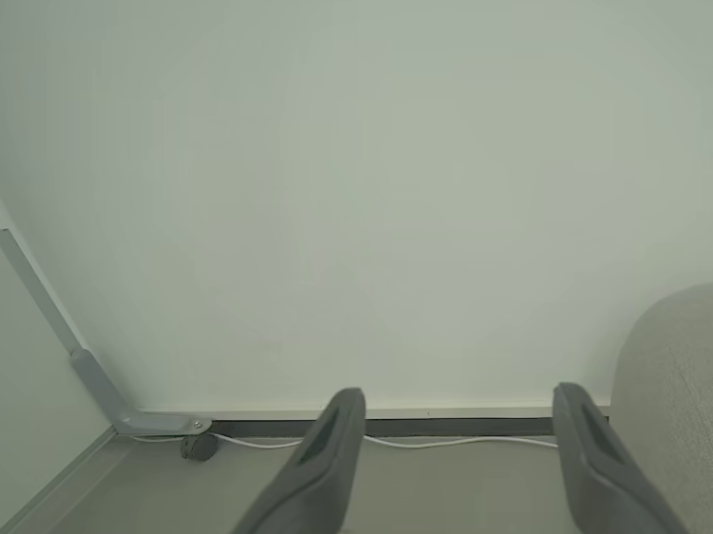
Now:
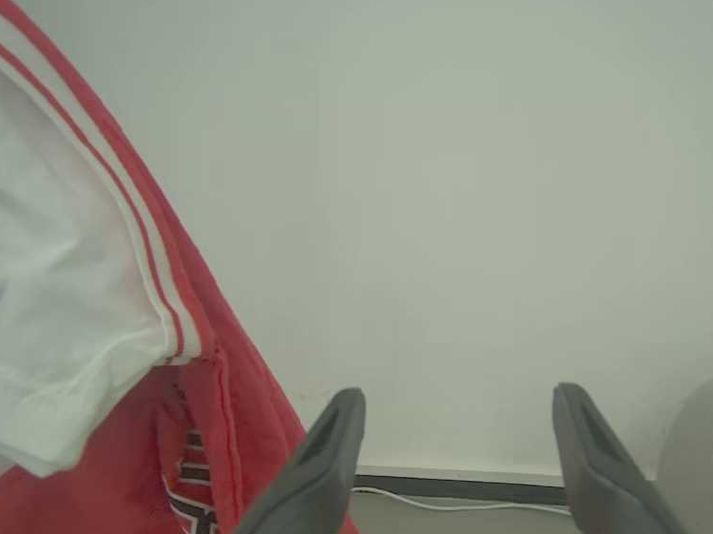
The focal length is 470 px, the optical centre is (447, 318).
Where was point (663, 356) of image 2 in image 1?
[615, 285]
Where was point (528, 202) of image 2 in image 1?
[482, 137]
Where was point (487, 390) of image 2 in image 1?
[451, 329]
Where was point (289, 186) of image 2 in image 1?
[240, 130]
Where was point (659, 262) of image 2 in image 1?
[609, 192]
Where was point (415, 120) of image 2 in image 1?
[365, 55]
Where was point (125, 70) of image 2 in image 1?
[56, 12]
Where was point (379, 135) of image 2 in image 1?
[329, 72]
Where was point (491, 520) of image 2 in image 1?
[462, 452]
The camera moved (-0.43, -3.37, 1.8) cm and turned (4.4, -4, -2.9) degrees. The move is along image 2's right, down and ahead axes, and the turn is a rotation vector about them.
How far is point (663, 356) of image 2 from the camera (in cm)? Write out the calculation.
In image 1: (615, 285)
Lens distortion: small
With the camera's turn undone = (615, 285) rotated by (-4.4, 4, 2.9) degrees = (653, 330)
Disparity in y = 330 - 356 = -26 px
Pixels from centre = 330 - 318 = 12 px
Depth = (focal length × move down - pixels from centre × move ahead) / disparity = (470 × (-3.37) - 12 × 1.8) / (-26) = (-1583.9 - 21.6) / (-26) = -1605.5 / (-26) = 61.8 cm
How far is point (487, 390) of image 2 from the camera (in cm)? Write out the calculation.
In image 1: (451, 329)
Lens distortion: small
With the camera's turn undone = (451, 329) rotated by (-4.4, 4, 2.9) degrees = (483, 366)
Disparity in y = 366 - 390 = -24 px
Pixels from centre = 366 - 318 = 48 px
Depth = (focal length × move down - pixels from centre × move ahead) / disparity = (470 × (-3.37) - 48 × 1.8) / (-24) = (-1583.9 - 86.4) / (-24) = -1670.3 / (-24) = 69.6 cm
